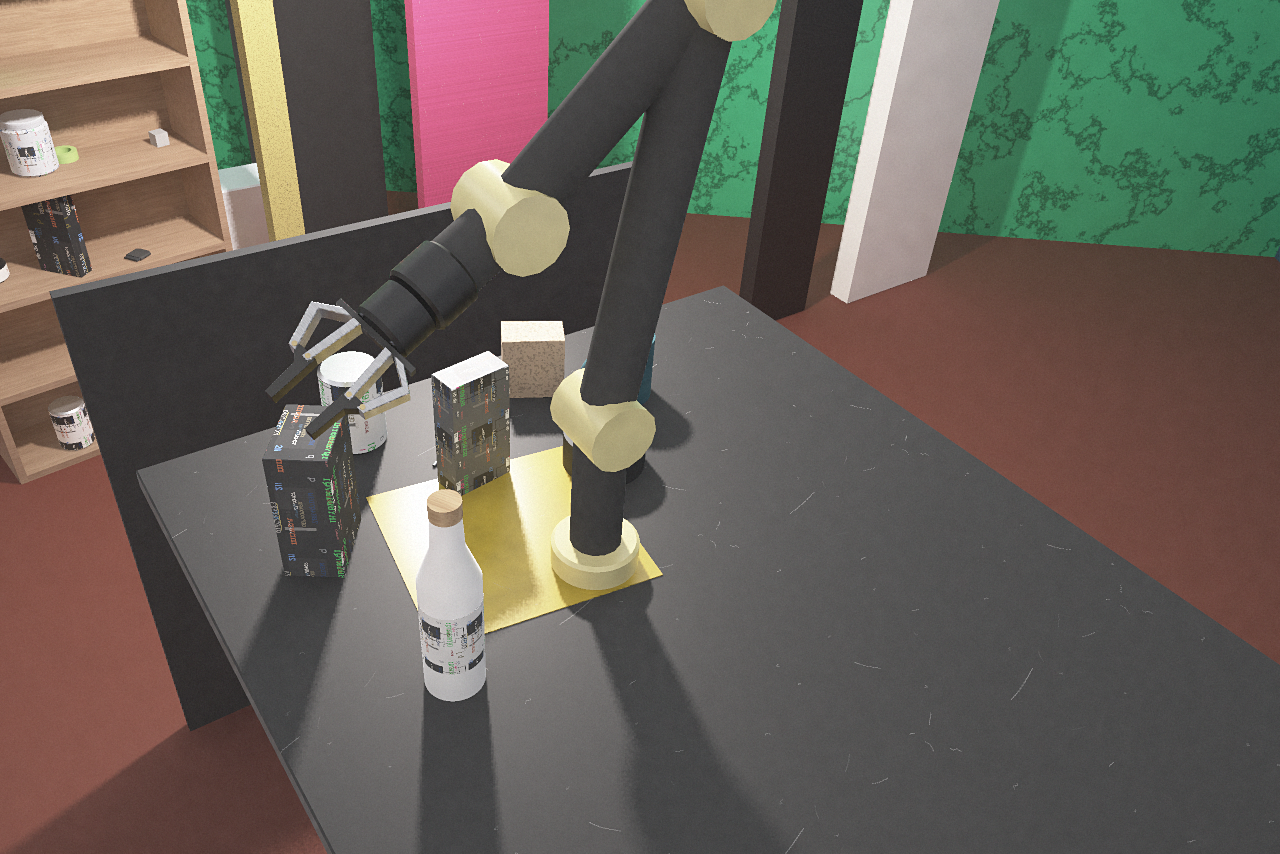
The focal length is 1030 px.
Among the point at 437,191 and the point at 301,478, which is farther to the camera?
the point at 437,191

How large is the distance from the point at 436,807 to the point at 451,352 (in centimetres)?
95.5

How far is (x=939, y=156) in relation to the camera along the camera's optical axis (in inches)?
121.79

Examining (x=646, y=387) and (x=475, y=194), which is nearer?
(x=475, y=194)

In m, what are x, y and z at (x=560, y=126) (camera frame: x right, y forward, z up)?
(-0.066, 0.848, 0.249)

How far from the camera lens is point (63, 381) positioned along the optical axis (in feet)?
7.410

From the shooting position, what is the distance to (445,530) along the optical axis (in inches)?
34.45

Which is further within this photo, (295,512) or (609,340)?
(295,512)

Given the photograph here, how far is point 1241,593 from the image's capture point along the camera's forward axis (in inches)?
90.38

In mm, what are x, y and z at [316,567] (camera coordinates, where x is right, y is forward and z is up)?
(-346, 1097, -150)

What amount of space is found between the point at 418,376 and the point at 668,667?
33.27 inches

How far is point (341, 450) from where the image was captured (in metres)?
1.068

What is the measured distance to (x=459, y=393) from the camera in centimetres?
113.5

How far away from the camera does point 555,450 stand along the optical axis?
130.5 centimetres

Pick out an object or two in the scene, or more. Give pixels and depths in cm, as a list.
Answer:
- box (533, 357): 135.5 cm

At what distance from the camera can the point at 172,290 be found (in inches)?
54.33

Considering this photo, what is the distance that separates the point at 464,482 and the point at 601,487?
23.5cm

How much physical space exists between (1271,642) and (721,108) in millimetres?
2244
